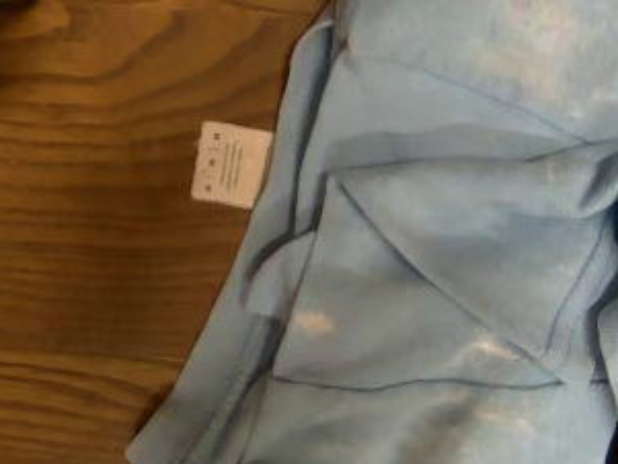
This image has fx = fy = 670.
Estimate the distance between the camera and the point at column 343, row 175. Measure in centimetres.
20.4 cm
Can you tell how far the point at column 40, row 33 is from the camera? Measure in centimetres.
22.0 cm
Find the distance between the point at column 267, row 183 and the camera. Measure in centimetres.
22.4 cm
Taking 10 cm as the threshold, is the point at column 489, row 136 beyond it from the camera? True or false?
true
